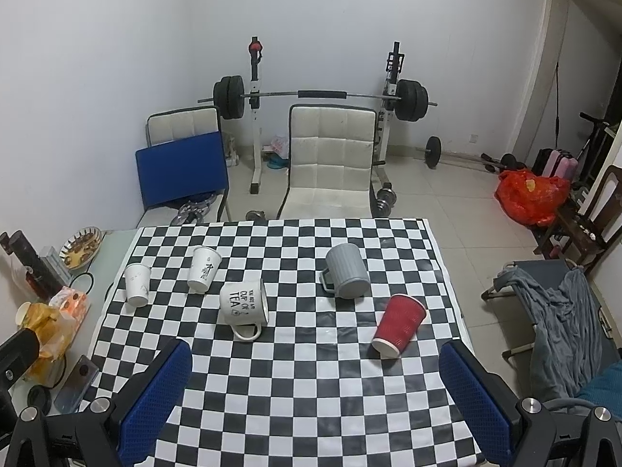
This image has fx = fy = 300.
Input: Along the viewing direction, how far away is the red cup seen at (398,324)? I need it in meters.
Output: 0.552 m.
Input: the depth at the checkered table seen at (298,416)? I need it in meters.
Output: 0.492 m.
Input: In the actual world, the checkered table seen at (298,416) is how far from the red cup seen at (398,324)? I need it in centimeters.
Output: 25.8 cm.
